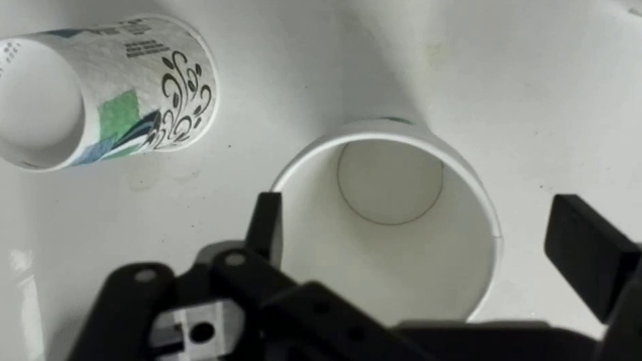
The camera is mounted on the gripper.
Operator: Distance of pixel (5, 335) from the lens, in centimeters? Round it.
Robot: 41 centimeters.
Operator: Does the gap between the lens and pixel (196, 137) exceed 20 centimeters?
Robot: Yes.
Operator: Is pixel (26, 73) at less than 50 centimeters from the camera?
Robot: Yes.
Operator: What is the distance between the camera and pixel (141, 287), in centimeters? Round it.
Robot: 10 centimeters.
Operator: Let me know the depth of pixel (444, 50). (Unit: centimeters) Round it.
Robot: 29 centimeters.
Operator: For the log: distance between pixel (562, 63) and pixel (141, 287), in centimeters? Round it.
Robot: 26 centimeters.
